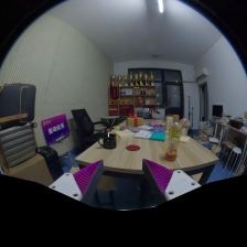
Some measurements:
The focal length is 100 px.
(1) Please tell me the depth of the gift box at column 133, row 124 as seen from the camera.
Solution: 117 cm.
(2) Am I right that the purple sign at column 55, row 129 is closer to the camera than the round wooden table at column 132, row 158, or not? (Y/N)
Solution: N.
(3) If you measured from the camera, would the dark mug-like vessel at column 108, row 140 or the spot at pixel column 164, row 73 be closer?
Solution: The dark mug-like vessel at column 108, row 140.
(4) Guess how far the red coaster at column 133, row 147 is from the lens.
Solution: 61 cm.
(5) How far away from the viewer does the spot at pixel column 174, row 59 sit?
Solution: 283 cm.
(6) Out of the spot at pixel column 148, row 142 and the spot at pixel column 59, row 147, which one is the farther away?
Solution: The spot at pixel column 59, row 147.
